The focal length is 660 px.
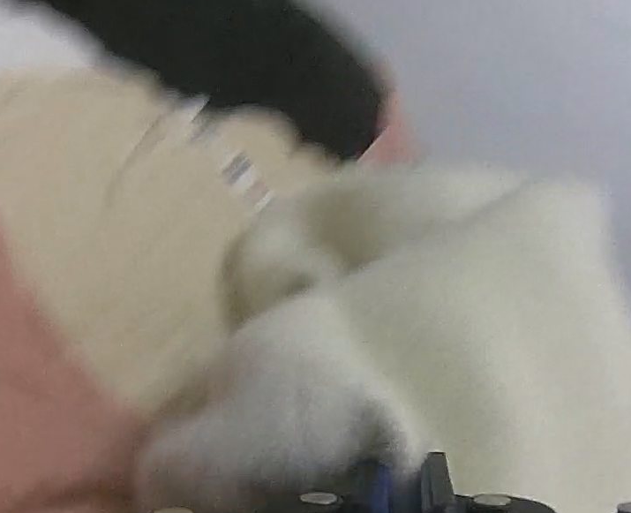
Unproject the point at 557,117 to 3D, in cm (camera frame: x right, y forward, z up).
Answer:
(64.2, 167.7, 38.6)

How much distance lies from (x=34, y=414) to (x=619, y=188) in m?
1.808

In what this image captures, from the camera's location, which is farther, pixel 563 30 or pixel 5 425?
pixel 563 30

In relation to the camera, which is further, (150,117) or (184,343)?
(150,117)

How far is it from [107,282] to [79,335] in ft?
0.116

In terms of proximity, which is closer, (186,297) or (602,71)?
(186,297)

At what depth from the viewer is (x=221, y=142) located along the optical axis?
16.79 inches

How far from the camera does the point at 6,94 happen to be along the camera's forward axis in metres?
0.270

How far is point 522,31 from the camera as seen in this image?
160.5cm

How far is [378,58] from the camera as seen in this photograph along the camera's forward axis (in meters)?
1.695

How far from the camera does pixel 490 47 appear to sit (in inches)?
64.46

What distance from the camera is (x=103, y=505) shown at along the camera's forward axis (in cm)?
18.0

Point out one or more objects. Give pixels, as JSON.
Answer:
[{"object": "cream fluffy fleece garment", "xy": [478, 325]}]

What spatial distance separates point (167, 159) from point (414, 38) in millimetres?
1435

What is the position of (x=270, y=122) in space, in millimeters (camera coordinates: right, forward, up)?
(-35, 492, 101)

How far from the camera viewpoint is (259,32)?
45.1 centimetres

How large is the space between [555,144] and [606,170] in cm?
16.8

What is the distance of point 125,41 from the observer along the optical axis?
0.362 meters
